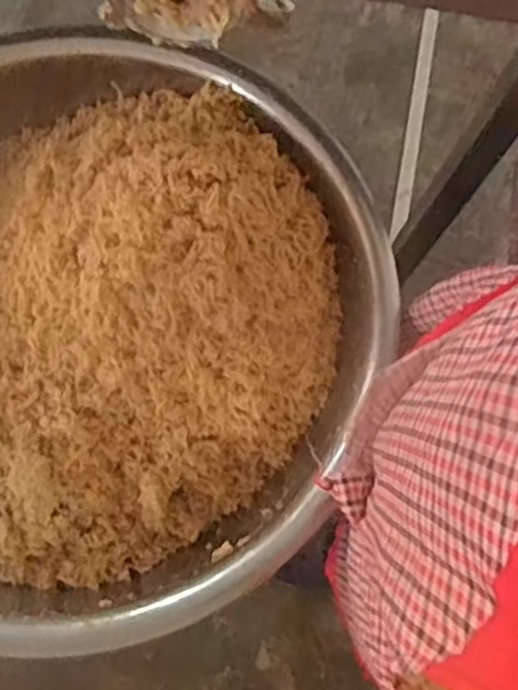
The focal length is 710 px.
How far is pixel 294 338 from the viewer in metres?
0.686

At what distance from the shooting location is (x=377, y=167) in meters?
1.376

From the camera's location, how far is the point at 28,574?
0.652 metres

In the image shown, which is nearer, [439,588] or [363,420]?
[439,588]

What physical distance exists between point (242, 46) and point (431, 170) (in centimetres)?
44.9

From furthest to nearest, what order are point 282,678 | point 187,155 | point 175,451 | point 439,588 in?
point 282,678 → point 175,451 → point 187,155 → point 439,588

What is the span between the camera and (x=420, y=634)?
0.308 metres

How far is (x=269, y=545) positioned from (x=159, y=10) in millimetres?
410

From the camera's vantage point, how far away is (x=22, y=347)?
662 mm

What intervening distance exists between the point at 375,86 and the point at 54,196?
99.6 cm

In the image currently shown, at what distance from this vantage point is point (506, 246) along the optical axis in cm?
139.2

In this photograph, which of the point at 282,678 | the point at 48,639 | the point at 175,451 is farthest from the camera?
the point at 282,678

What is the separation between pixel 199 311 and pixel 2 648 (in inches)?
12.62

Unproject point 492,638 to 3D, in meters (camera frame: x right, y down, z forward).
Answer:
(0.079, 0.101, 0.261)

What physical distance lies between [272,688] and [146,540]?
58.7 cm

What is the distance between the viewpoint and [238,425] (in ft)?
2.248

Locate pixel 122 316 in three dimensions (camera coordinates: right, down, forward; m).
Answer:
(-0.125, -0.026, 0.628)

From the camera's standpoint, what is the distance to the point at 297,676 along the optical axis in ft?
3.806

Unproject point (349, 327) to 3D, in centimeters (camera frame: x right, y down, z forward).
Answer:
(8.7, -1.8, 72.2)

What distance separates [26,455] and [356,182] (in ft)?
1.358

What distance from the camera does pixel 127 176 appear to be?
1.997ft

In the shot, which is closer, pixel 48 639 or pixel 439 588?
pixel 439 588

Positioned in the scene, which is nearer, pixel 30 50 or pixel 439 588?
pixel 439 588
